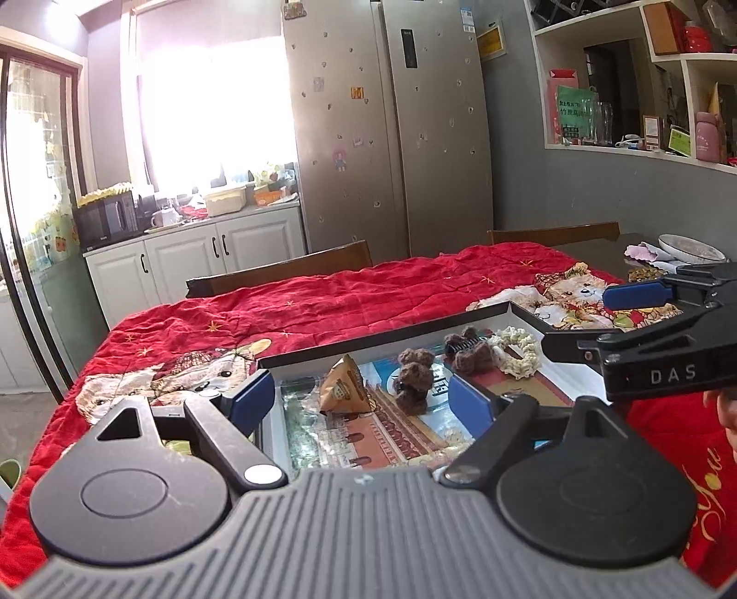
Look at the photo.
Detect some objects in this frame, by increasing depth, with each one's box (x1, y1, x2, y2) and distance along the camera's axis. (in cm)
1. brown snack packet: [319, 354, 375, 414], 29.9 cm
2. white scrunchie: [486, 326, 540, 380], 32.0 cm
3. wooden chair: [187, 240, 373, 298], 82.9 cm
4. wooden chair: [487, 222, 620, 247], 84.2 cm
5. gray refrigerator: [283, 0, 493, 263], 133.6 cm
6. black microwave: [75, 191, 144, 252], 152.6 cm
7. white cabinet: [86, 241, 161, 329], 163.2 cm
8. white cabinet: [145, 224, 226, 303], 168.1 cm
9. white cabinet: [216, 208, 305, 272], 175.8 cm

